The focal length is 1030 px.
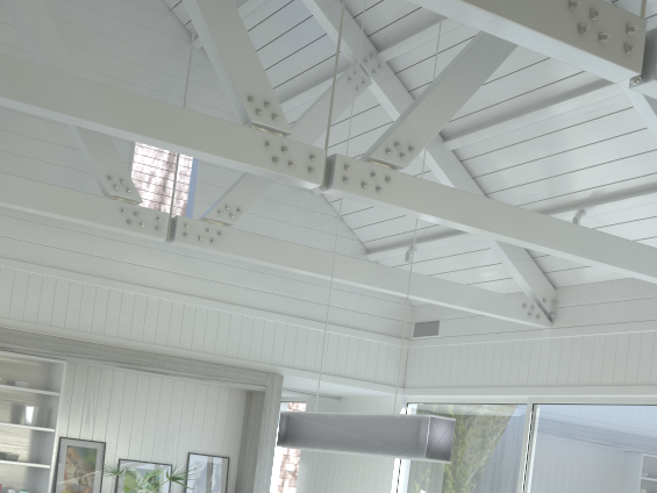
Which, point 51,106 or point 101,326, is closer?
point 51,106

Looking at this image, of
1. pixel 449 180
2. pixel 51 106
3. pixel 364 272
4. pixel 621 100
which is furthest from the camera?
pixel 449 180

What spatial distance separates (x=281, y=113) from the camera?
6015 mm

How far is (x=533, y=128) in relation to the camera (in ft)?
29.0

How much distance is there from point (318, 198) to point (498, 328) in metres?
2.46

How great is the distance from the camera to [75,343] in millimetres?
9798

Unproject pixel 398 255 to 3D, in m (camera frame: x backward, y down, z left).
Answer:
(-11.35, 0.11, -0.75)

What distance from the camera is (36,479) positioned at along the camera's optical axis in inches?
392

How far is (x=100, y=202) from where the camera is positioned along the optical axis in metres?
7.81

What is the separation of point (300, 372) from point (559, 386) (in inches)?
112

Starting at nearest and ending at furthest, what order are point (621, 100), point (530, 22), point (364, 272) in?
point (530, 22) < point (621, 100) < point (364, 272)

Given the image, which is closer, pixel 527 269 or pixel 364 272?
pixel 364 272

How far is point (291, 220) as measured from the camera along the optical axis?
1134 cm

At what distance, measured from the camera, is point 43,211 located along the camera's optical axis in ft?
24.8

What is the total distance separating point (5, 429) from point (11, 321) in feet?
3.80

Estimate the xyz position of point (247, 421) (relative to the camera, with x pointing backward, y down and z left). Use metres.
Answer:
(-11.03, 1.89, 0.88)

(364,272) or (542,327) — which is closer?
(364,272)

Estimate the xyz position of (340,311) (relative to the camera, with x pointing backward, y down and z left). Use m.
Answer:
(-11.53, 0.72, -0.13)

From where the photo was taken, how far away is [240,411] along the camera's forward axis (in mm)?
11106

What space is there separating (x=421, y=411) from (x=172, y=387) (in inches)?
113

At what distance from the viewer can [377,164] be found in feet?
21.0

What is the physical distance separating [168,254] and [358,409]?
136 inches

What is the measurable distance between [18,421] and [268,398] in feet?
8.58
